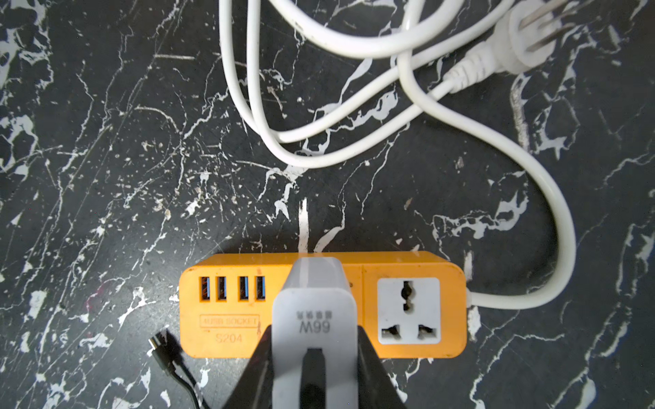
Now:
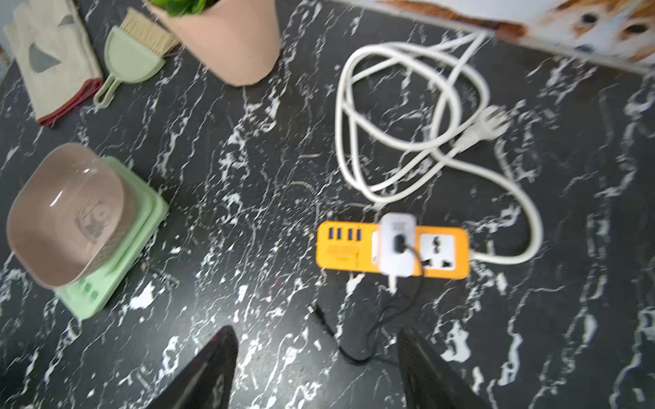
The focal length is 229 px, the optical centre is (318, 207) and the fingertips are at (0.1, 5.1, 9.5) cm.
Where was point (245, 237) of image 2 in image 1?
[43, 202]
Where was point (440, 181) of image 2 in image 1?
[406, 137]
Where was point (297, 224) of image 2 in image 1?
[144, 189]
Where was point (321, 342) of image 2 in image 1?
[172, 394]
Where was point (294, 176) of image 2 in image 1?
[143, 95]
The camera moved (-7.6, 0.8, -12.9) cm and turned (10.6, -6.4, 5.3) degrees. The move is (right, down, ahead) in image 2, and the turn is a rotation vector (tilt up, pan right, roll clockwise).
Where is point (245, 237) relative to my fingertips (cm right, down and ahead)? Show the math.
In image 1: (43, 202)
Lens distortion: small
Corrected for the turn = (43, 202) rotated by (-10.6, 6.4, -5.3) degrees = (96, 265)
Disparity in x = 96 - 245 = -149 px
Pixels from centre = 96 - 318 = -222 px
Depth = (focal length × move right - pixels from centre × move ahead) / disparity = (229 × (-7.6) - (-222) × (-12.9)) / (-149) = (-1740.4 - 2863.8) / (-149) = -4604.2 / (-149) = 30.9 cm
Right of the camera ≈ -9.8 cm
Down from the camera ≈ 3.7 cm
From the fingertips = (right, down, depth) - fingertips = (-9.8, 3.7, 30.9) - (0.1, 5.1, 9.5) = (-9.9, -1.4, 21.4) cm
Would the fingertips close on that exact spot? no
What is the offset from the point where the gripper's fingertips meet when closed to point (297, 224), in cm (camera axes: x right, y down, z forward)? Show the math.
In image 1: (144, 189)
Lens distortion: small
Corrected for the turn = (144, 189) rotated by (-10.6, 6.4, -5.3) degrees = (181, 245)
Disparity in x = 181 - 297 = -116 px
Pixels from centre = 181 - 318 = -137 px
Depth = (focal length × move right - pixels from centre × move ahead) / disparity = (229 × (-7.6) - (-137) × (-12.9)) / (-116) = (-1740.4 - 1767.3) / (-116) = -3507.7 / (-116) = 30.2 cm
Right of the camera ≈ -2.6 cm
Down from the camera ≈ 2.1 cm
From the fingertips = (right, down, depth) - fingertips = (-2.6, 2.1, 30.2) - (0.1, 5.1, 9.5) = (-2.7, -3.0, 20.7) cm
Would the fingertips close on that exact spot? no
